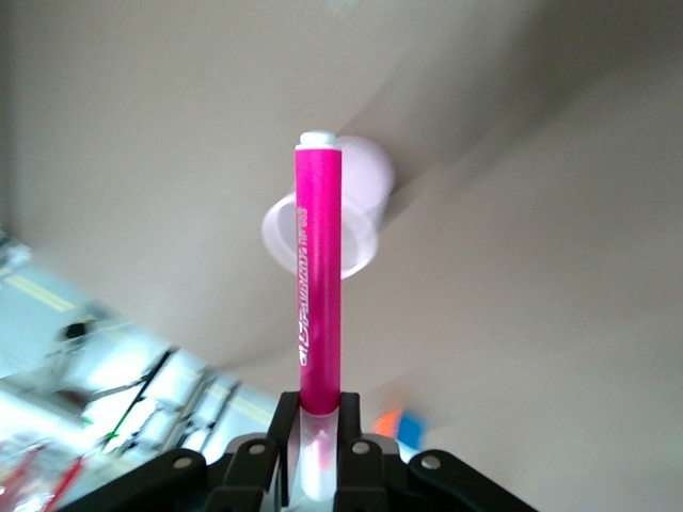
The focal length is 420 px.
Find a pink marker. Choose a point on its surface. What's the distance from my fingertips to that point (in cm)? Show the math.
Where the fingertips would meet: pixel (318, 416), depth: about 16.4 cm
Pink marker: pixel (318, 155), depth: about 11.5 cm
Ahead = object depth - fingertip depth = 11.5 - 16.4 = -4.9 cm
Right of the fingertips: about 0.3 cm
Down from the fingertips: about -9.2 cm
Distance = sqrt(ahead^2 + right^2 + down^2) = sqrt((-4.9)^2 + 0.3^2 + (-9.2)^2) = 10.4 cm
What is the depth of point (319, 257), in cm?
12.5
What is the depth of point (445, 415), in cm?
68.0
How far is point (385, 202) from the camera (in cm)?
37.8
